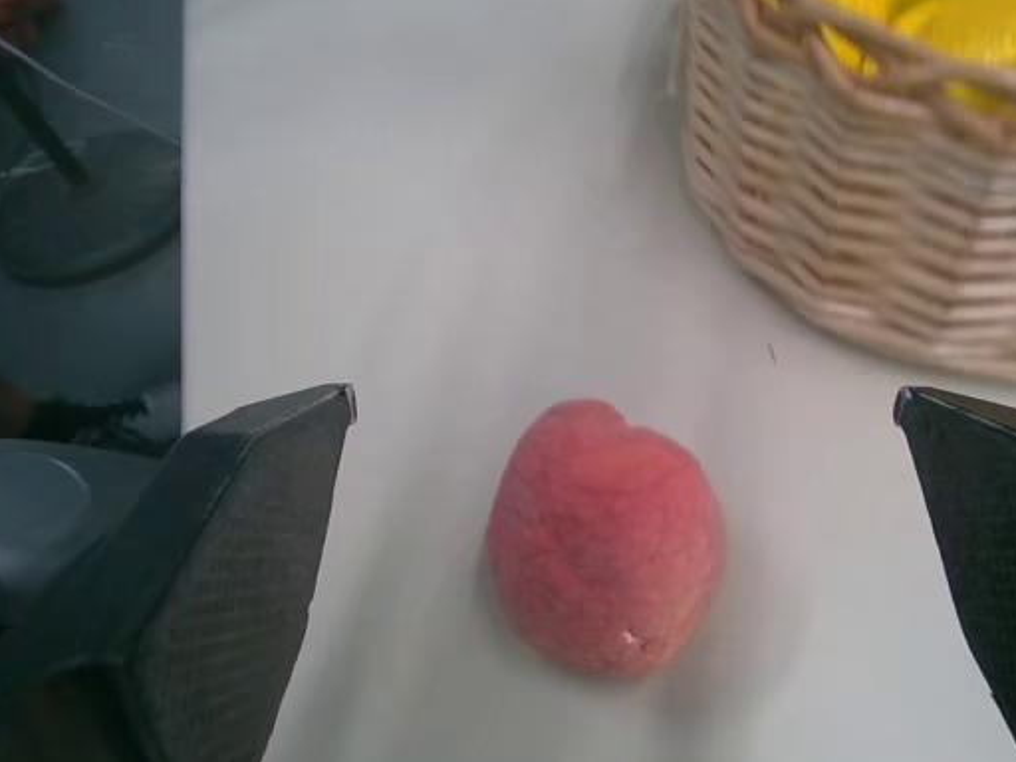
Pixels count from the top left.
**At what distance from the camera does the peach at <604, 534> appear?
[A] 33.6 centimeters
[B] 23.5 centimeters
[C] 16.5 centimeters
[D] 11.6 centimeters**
[C] 16.5 centimeters

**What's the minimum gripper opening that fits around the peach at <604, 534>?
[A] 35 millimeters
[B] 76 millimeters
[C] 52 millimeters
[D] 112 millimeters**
[C] 52 millimeters

